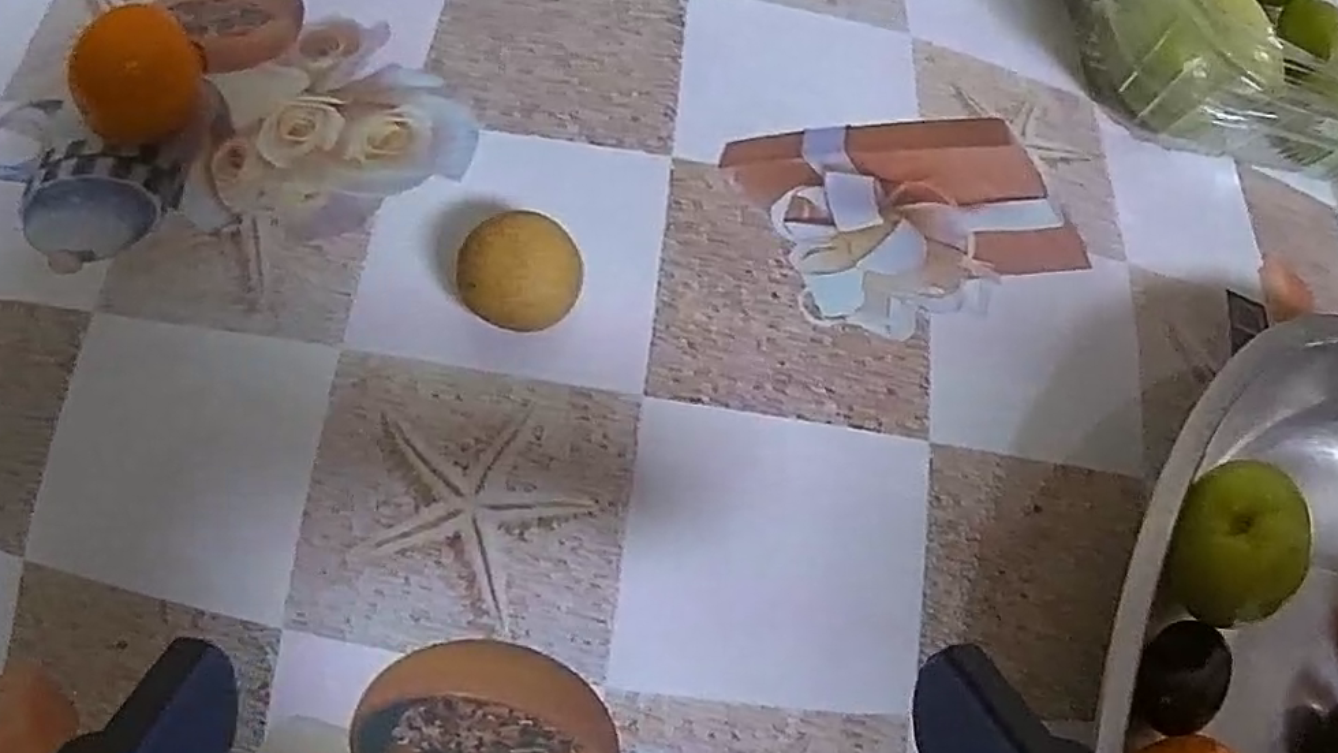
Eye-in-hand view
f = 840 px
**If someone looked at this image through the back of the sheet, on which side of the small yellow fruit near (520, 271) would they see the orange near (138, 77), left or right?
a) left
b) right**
b) right

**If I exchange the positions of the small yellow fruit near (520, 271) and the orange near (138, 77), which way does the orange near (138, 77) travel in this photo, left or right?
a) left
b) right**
b) right

